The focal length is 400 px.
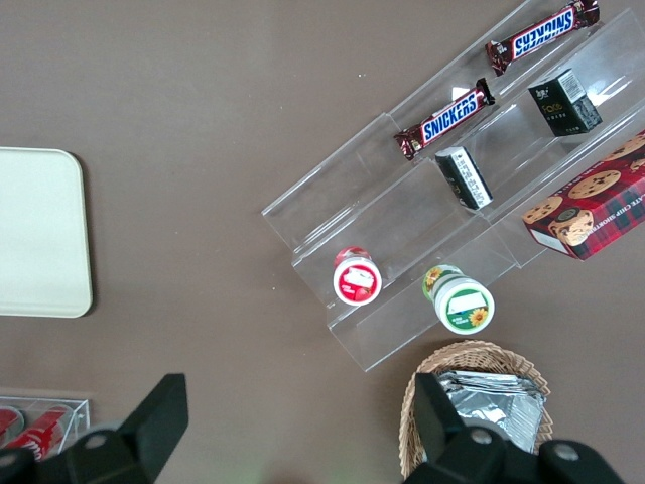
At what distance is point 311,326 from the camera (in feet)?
2.04

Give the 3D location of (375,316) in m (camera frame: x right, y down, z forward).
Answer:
(0.066, 0.110, 0.568)

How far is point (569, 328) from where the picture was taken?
0.62m

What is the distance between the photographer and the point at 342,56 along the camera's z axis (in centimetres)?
54.5

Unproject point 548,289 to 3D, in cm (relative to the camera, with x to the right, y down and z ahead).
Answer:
(33.5, 7.7, 61.2)

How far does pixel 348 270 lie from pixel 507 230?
0.729 ft

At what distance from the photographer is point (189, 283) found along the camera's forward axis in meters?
0.61

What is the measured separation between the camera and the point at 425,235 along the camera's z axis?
0.60 metres

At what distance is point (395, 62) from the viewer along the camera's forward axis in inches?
21.58

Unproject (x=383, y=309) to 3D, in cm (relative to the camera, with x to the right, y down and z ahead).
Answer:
(7.7, 9.9, 56.6)

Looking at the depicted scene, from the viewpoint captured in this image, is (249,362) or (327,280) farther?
(249,362)

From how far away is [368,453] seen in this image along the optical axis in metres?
0.66

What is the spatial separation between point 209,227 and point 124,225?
0.403 feet

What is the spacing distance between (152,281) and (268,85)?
0.34 m

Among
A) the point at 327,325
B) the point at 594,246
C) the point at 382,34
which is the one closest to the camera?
the point at 594,246

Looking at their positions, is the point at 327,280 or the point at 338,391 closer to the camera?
the point at 327,280

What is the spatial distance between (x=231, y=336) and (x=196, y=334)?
0.06m

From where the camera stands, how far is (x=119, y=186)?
1.895 ft

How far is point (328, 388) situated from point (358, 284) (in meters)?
0.30

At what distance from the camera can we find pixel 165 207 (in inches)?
22.98

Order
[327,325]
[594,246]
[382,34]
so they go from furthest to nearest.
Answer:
[327,325] > [382,34] > [594,246]

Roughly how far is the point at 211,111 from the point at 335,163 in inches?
7.35
